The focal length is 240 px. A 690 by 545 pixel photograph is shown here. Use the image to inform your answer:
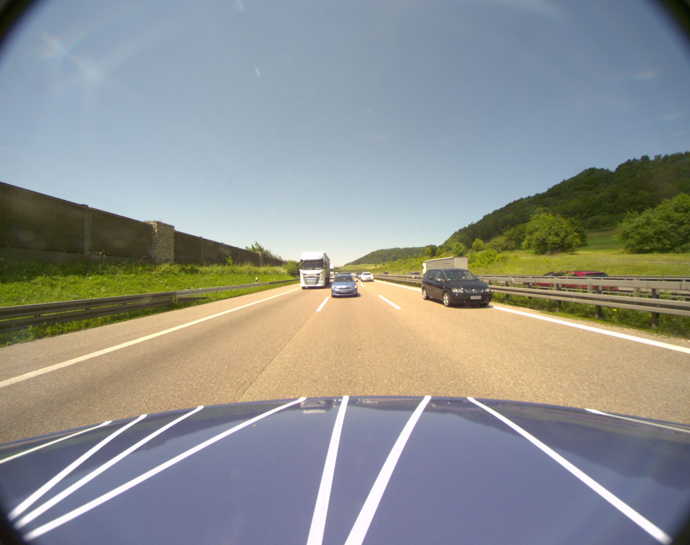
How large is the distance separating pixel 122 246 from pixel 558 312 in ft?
78.8

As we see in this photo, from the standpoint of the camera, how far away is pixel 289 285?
3580 cm

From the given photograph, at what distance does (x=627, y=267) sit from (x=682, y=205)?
3315cm

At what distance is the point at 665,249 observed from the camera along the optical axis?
42946 millimetres

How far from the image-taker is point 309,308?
11.6 metres

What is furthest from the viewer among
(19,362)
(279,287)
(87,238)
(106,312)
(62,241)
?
(279,287)

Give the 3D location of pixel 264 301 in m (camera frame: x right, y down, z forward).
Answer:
(-5.20, 1.67, 15.31)

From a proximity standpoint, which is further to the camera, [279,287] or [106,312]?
[279,287]

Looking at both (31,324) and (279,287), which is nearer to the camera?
(31,324)

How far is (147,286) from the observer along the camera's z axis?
1536cm

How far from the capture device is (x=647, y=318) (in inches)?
248

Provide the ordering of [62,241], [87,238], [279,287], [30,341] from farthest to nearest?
[279,287] → [87,238] → [62,241] → [30,341]

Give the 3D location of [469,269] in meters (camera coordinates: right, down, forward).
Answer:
(19.99, -0.96, 39.33)

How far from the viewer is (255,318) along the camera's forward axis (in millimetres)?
9354

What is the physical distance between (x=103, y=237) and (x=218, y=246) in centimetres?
1475

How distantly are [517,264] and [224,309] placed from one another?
5055 centimetres

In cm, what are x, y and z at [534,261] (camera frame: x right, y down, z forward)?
(3268, -241, 4214)

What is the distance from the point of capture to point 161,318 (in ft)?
33.1

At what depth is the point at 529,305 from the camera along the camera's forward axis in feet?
31.5

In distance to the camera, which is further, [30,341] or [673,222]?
[673,222]

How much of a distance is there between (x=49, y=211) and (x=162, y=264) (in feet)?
24.7

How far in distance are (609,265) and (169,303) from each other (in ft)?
143

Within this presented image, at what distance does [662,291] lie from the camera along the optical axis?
5.53 meters
